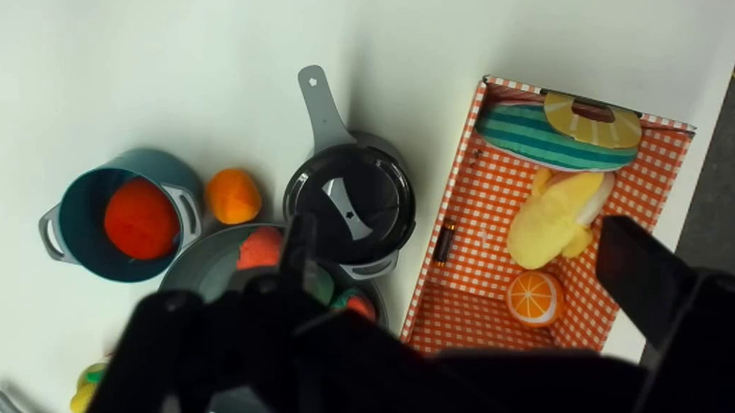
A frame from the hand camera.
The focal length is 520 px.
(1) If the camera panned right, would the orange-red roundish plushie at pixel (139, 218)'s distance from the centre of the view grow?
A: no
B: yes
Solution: B
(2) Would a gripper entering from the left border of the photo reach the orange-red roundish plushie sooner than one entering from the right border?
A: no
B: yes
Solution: B
